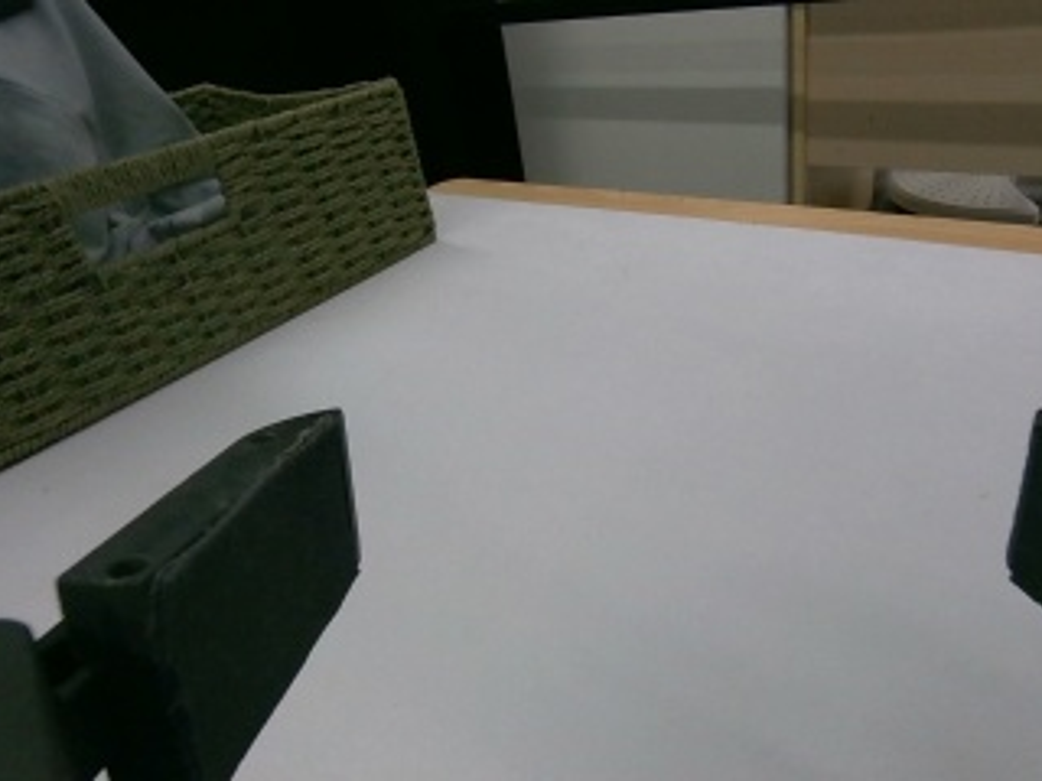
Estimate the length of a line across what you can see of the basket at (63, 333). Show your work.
Actual span ≈ 11.4 cm
Edges: (100, 168), (197, 363)
Apparent span = √((197 - 100)² + (363 - 168)²) = 218 px
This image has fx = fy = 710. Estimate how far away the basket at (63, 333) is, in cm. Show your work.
Depth = focal length · actual span / apparent span = 710 · 11.4 / 218 = 37.1 cm
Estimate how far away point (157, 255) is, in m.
0.389
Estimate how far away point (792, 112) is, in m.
1.507
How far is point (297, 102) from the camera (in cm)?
55.6
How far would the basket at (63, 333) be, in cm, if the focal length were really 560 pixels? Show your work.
Depth = focal length · actual span / apparent span = 560 · 11.4 / 218 = 29.3 cm
